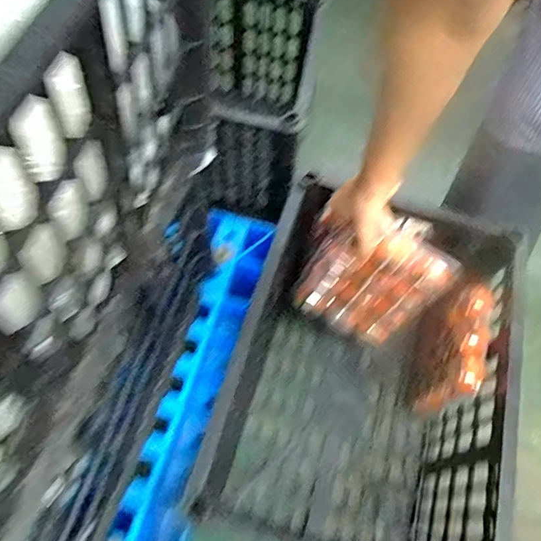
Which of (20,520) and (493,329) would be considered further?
(493,329)

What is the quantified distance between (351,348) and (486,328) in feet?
0.853

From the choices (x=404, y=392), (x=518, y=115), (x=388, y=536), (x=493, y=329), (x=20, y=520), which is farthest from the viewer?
(x=404, y=392)

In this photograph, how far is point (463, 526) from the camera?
59.9cm

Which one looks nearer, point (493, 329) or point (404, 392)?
point (493, 329)

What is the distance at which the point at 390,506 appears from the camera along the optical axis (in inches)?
30.78

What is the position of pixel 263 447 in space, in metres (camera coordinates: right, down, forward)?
(-0.010, 0.285, 0.815)

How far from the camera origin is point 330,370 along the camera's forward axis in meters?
0.869

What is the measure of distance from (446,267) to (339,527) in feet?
1.415

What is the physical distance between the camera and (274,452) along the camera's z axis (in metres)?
0.811

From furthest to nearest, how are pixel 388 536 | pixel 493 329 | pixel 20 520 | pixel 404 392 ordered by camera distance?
pixel 404 392 > pixel 388 536 > pixel 493 329 > pixel 20 520

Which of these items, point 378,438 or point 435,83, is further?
point 378,438

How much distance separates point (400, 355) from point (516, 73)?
0.498 meters

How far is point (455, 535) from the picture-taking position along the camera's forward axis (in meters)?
0.615

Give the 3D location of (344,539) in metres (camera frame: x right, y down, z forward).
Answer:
(0.112, 0.403, 0.755)

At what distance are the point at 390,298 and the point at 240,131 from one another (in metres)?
0.360

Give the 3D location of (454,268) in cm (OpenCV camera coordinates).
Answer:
(23.9, -0.3, 63.5)

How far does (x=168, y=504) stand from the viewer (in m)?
0.694

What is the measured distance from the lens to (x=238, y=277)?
2.642ft

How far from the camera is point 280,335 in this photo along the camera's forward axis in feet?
2.971

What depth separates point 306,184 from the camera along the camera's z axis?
702 mm

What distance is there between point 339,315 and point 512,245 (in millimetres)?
267

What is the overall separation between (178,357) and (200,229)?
0.630ft
